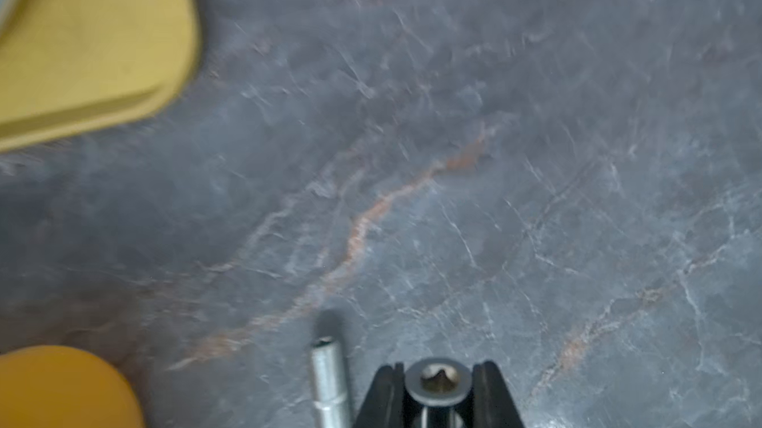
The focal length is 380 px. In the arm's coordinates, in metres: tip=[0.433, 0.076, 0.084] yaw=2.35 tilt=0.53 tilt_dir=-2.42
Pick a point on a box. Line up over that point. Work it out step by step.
Box: at (46, 412)
Where the gripper would land: (438, 384)
Gap right in the picture ≈ -0.130 m
Gap up in the picture ≈ -0.026 m
Picture right, in the arm's axes = (cos(yaw), sin(yaw)) = (cos(2.35), sin(2.35)) = (-0.703, 0.711)
Picture up, in the arm's axes = (-sin(yaw), cos(yaw)) = (-0.711, -0.703)
Move = gap right × picture right + gap up × picture up = -0.130 × (-0.703, 0.711) + (-0.026) × (-0.711, -0.703) = (0.110, -0.074) m
Target = tip + move = (0.433, 0.076) + (0.110, -0.074) = (0.543, 0.002) m
Distance to move = √(0.110² + (-0.074)²) = 0.133 m
Lined up to begin with (within 0.02 m)? 0.133 ≥ 0.02, so no
